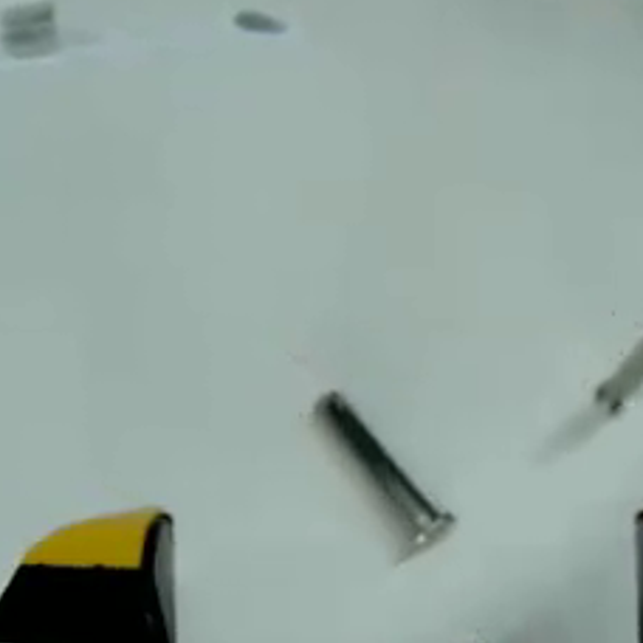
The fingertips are 6 centimeters off the tabletop.
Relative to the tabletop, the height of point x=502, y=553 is 0 centimeters.
